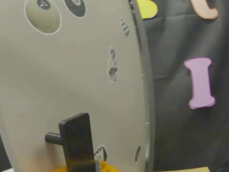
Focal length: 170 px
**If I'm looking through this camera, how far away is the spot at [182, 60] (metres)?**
It's roughly 0.857 m from the lens.

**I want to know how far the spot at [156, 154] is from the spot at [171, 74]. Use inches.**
It's about 21.0 in.

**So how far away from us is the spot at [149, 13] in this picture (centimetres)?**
Around 87.2 cm.

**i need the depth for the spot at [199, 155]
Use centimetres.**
Roughly 85.9 cm.

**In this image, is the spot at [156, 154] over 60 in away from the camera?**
no

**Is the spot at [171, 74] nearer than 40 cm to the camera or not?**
no

